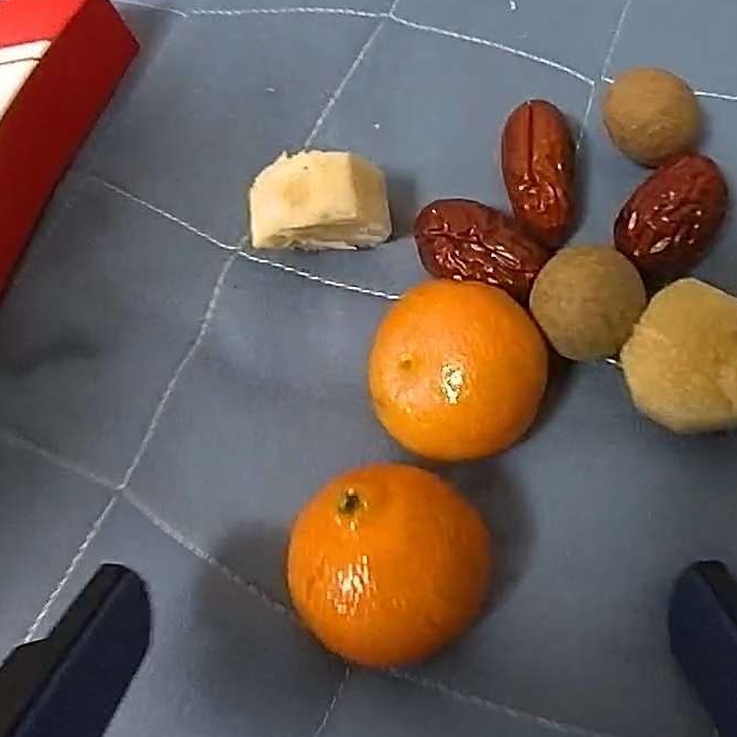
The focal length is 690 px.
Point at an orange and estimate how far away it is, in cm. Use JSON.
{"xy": [389, 554], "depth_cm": 10.3}
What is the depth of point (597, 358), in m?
0.125
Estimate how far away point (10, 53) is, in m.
0.205
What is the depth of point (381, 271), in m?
0.145
